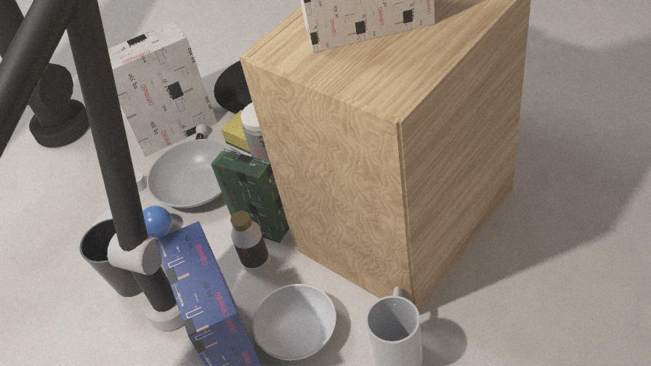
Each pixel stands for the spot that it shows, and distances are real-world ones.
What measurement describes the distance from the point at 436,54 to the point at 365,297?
0.414 metres

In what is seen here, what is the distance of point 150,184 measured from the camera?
120.3 cm

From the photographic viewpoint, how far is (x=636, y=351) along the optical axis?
90.6 cm

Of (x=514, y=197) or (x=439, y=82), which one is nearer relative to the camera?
(x=439, y=82)

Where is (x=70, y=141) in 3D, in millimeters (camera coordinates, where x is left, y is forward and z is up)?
(513, 1358, 84)

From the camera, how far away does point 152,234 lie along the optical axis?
1129mm

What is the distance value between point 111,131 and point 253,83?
18.2cm

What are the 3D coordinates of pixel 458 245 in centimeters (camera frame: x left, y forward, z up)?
(-20.0, 101.3, -9.3)

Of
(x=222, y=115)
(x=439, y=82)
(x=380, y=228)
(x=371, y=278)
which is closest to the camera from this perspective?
(x=439, y=82)

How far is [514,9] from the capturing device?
0.823 metres

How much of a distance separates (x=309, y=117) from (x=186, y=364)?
435mm

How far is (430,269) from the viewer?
954mm

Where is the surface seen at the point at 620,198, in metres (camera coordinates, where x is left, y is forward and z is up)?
(-0.473, 1.079, -0.025)

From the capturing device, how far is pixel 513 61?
890mm

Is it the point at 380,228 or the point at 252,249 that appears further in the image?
the point at 252,249

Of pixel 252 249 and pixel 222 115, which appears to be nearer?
pixel 252 249

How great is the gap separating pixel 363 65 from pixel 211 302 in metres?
0.333

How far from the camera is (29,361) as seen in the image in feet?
3.385

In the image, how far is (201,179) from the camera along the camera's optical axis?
4.060 feet

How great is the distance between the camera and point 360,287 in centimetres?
103.6

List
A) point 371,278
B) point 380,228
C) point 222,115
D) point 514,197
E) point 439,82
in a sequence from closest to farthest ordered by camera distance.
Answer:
point 439,82 < point 380,228 < point 371,278 < point 514,197 < point 222,115

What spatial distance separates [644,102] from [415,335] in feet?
2.205

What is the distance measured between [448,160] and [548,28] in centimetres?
69.1
